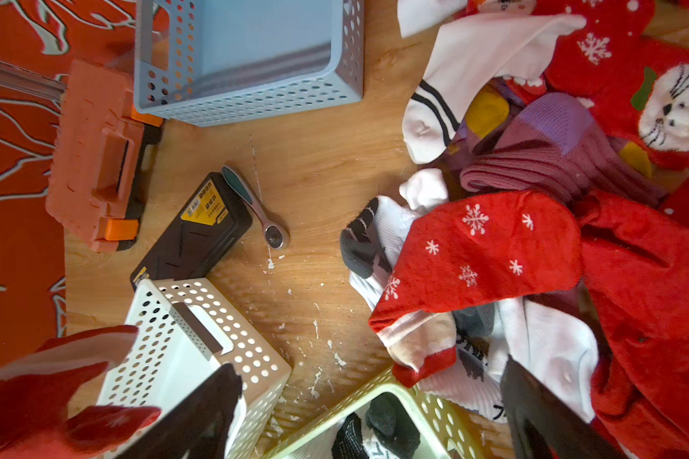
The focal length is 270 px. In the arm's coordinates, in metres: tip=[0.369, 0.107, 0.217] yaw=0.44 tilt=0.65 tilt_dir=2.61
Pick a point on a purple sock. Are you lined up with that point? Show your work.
Purple sock: at (559, 153)
Going straight down, the gripper lands at: (436, 304)
Offset right in the picture ≈ 0.085 m
Offset up in the picture ≈ 0.104 m
Picture right, in the arm's axes = (cos(yaw), sin(yaw)) = (cos(0.44), sin(0.44)) = (0.905, 0.426)
Picture up, in the arm's axes = (-sin(yaw), cos(yaw)) = (-0.426, 0.905)
Move = offset right · picture right + offset up · picture up = 0.085 · (0.905, 0.426) + 0.104 · (-0.426, 0.905) = (0.033, 0.130) m
New position = tip + move = (0.369, 0.107) + (0.033, 0.130) = (0.402, 0.237) m
Distance to move = √(0.033² + 0.130²) = 0.134 m
Lined up (within 0.02 m)? 0.134 ≥ 0.02, so no
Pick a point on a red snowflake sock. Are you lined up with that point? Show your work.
Red snowflake sock: at (487, 251)
Going straight down, the gripper lands at: (436, 304)
Offset right in the picture ≈ 0.037 m
Offset up in the picture ≈ 0.038 m
Picture right, in the arm's axes = (cos(yaw), sin(yaw)) = (cos(0.44), sin(0.44)) = (0.905, 0.426)
Picture up, in the arm's axes = (-sin(yaw), cos(yaw)) = (-0.426, 0.905)
Move = offset right · picture right + offset up · picture up = 0.037 · (0.905, 0.426) + 0.038 · (-0.426, 0.905) = (0.017, 0.050) m
New position = tip + move = (0.369, 0.107) + (0.017, 0.050) = (0.386, 0.157) m
Distance to move = √(0.017² + 0.050²) = 0.053 m
Lined up (within 0.02 m)? 0.053 ≥ 0.02, so no
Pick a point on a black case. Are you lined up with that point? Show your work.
Black case: at (192, 233)
Going straight down, the gripper lands at: (436, 304)
Offset right in the picture ≈ -0.353 m
Offset up in the picture ≈ 0.051 m
Picture right, in the arm's axes = (cos(yaw), sin(yaw)) = (cos(0.44), sin(0.44)) = (0.905, 0.426)
Picture up, in the arm's axes = (-sin(yaw), cos(yaw)) = (-0.426, 0.905)
Move = offset right · picture right + offset up · picture up = -0.353 · (0.905, 0.426) + 0.051 · (-0.426, 0.905) = (-0.341, -0.104) m
New position = tip + move = (0.369, 0.107) + (-0.341, -0.104) = (0.028, 0.003) m
Distance to move = √((-0.341)² + (-0.104)²) = 0.357 m
Lined up (within 0.02 m)? 0.357 ≥ 0.02, so no
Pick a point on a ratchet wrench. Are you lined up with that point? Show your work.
Ratchet wrench: at (260, 212)
Going straight down, the gripper lands at: (436, 304)
Offset right in the picture ≈ -0.242 m
Offset up in the picture ≈ 0.078 m
Picture right, in the arm's axes = (cos(yaw), sin(yaw)) = (cos(0.44), sin(0.44)) = (0.905, 0.426)
Picture up, in the arm's axes = (-sin(yaw), cos(yaw)) = (-0.426, 0.905)
Move = offset right · picture right + offset up · picture up = -0.242 · (0.905, 0.426) + 0.078 · (-0.426, 0.905) = (-0.252, -0.033) m
New position = tip + move = (0.369, 0.107) + (-0.252, -0.033) = (0.117, 0.074) m
Distance to move = √((-0.252)² + (-0.033)²) = 0.254 m
Lined up (within 0.02 m)? 0.254 ≥ 0.02, so no
